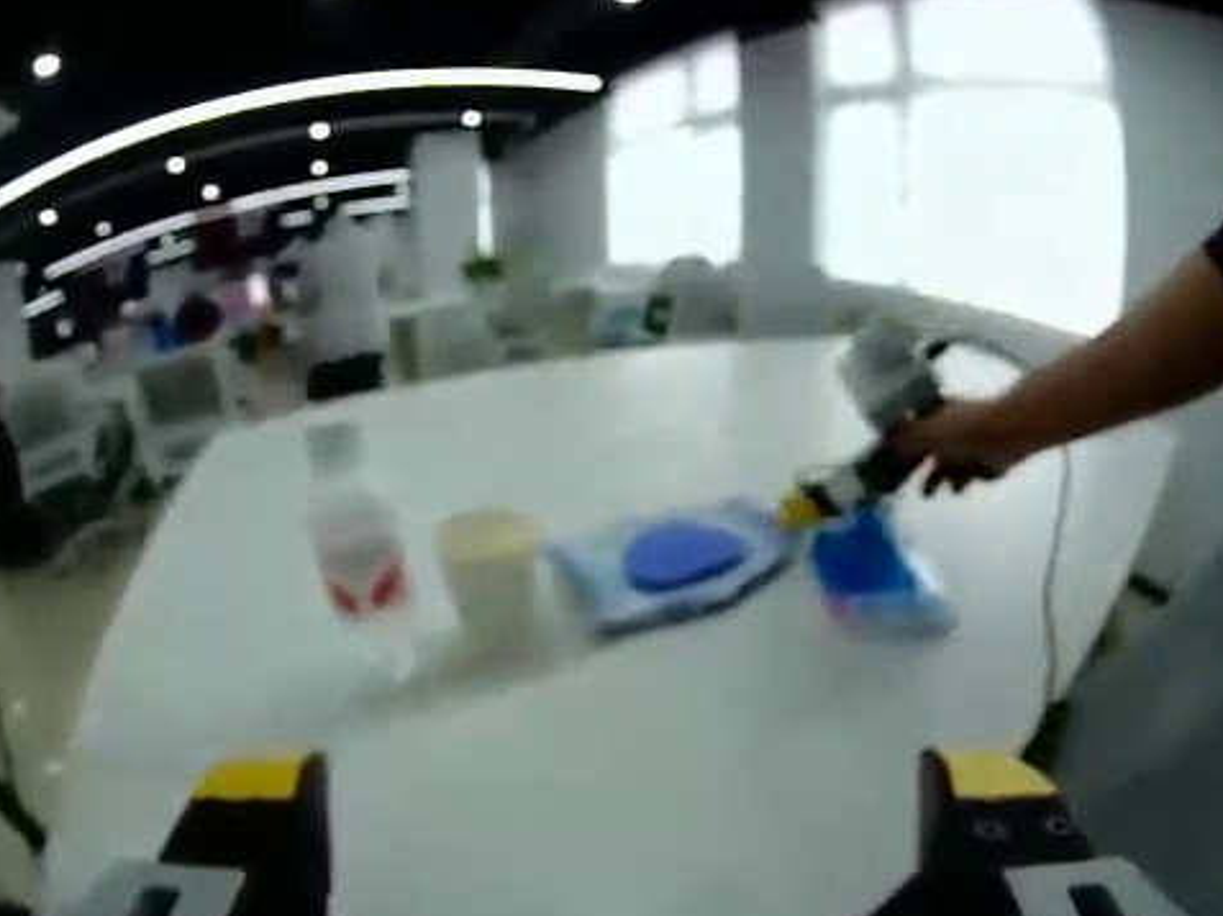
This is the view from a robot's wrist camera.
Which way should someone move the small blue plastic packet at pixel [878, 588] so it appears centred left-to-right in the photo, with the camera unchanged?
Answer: left
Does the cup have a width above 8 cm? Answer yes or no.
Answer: no
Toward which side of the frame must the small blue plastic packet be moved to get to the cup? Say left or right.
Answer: left
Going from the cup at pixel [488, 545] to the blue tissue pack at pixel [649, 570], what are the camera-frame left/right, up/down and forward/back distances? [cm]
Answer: right 10.8 cm; down 2.2 cm; forward 8.8 cm
